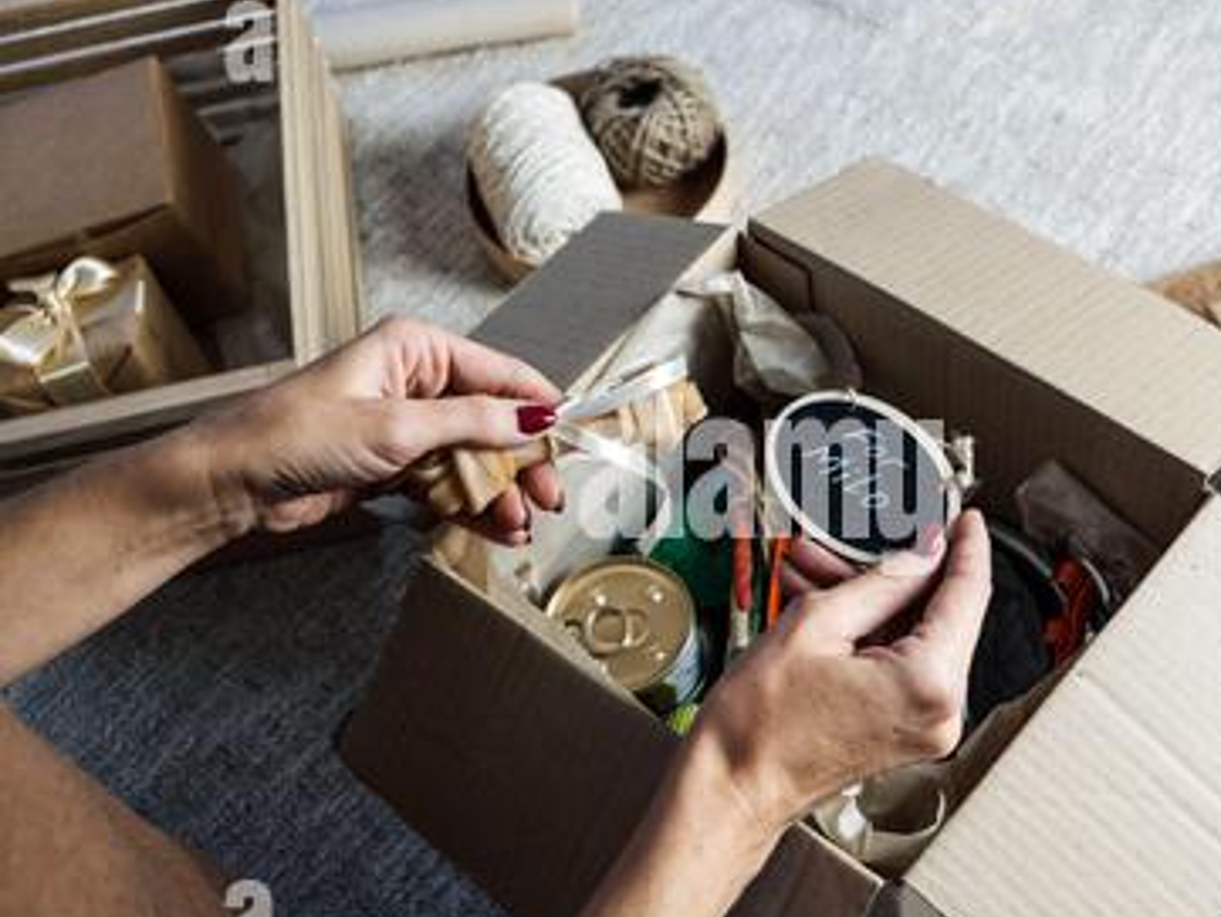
(1) Could you work out the distance between the white string ball at pixel (539, 170) and the small kraft box at pixel (1053, 763)?
[a] 566 mm
[b] 985 mm
Solution: a
(2) teleop here, will the white string ball at pixel (539, 170) fit between the pads at 30 mm open?
[a] No
[b] Yes
Solution: a
(3) How far does the small kraft box at pixel (1053, 763) lie from the point of view of this shot?
[a] 905 mm
[b] 4147 mm
[c] 1937 mm
[d] 8878 mm
Solution: a
